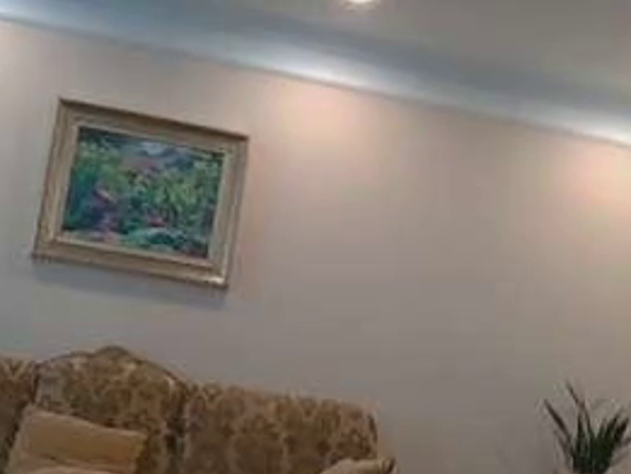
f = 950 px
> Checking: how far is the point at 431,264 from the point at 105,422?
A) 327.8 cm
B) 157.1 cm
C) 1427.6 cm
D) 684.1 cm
B
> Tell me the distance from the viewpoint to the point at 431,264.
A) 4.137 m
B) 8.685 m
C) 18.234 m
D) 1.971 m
A
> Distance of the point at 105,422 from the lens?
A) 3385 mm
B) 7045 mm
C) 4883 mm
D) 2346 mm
A
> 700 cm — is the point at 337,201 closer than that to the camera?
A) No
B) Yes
B
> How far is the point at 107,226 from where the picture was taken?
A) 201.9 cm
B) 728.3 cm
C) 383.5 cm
C
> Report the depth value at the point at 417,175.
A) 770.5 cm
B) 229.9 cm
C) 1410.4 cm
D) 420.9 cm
D
